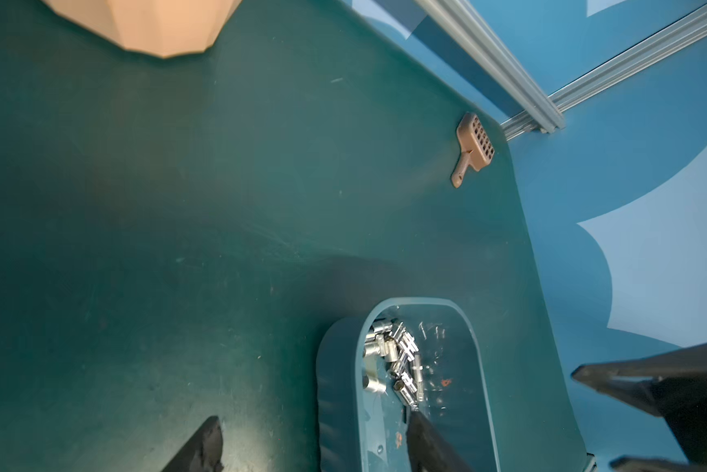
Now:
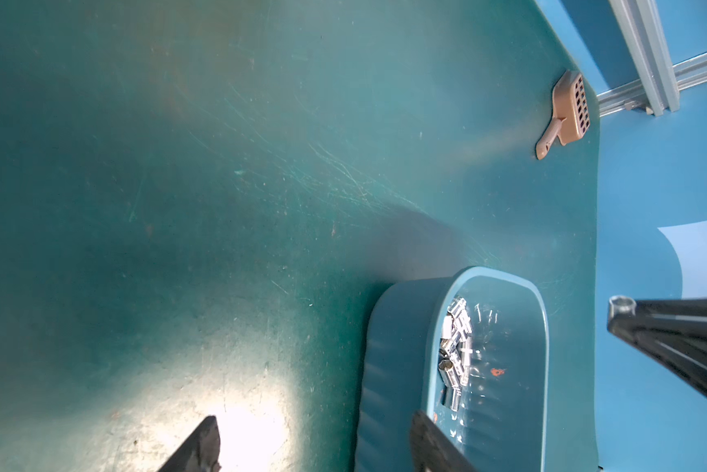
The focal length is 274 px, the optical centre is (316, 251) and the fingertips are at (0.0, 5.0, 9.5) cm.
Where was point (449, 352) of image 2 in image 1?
[399, 373]
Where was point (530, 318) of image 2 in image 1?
[461, 328]
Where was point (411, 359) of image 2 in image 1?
[347, 391]
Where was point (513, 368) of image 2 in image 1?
[457, 377]
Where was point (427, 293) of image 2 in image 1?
[352, 327]
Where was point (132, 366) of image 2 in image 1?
[96, 445]
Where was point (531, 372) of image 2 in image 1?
[472, 377]
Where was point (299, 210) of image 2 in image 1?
[237, 279]
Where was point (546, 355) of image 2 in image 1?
[479, 360]
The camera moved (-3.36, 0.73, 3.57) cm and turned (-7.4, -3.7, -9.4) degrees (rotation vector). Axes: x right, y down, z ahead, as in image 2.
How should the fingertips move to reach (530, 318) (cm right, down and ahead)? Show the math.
In image 1: (461, 328)
Lens distortion: small
Corrected for the turn = (461, 328) rotated by (7.4, 3.7, 9.4) degrees = (467, 317)
Shift in x = 467 - 530 = -63 px
Pixels from centre = 467 - 316 = 151 px
Depth = (focal length * move right - pixels from centre * move ahead) / shift = (274 * (-3.36) - 151 * 3.57) / (-63) = (-920.64 - 539.07) / (-63) = -1459.71 / (-63) = 23.2 cm
Right of the camera ≈ 18.2 cm
Down from the camera ≈ 5.3 cm
From the fingertips = (right, down, depth) - fingertips = (18.2, 5.3, 23.2) - (0.0, 5.0, 9.5) = (18.2, 0.3, 13.7) cm
If I closed now, would that point be between the fingertips? no
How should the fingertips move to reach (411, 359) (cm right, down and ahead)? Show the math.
In image 1: (347, 391)
Lens distortion: small
Corrected for the turn = (347, 391) rotated by (7.4, 3.7, 9.4) degrees = (343, 354)
Shift in x = 343 - 411 = -68 px
Pixels from centre = 343 - 316 = 27 px
Depth = (focal length * move right - pixels from centre * move ahead) / shift = (274 * (-3.36) - 27 * 3.57) / (-68) = (-920.64 - 96.39) / (-68) = -1017.03 / (-68) = 15.0 cm
Right of the camera ≈ 5.2 cm
Down from the camera ≈ 5.5 cm
From the fingertips = (right, down, depth) - fingertips = (5.2, 5.5, 15.0) - (0.0, 5.0, 9.5) = (5.2, 0.5, 5.5) cm
If I closed now, would that point be between the fingertips? no
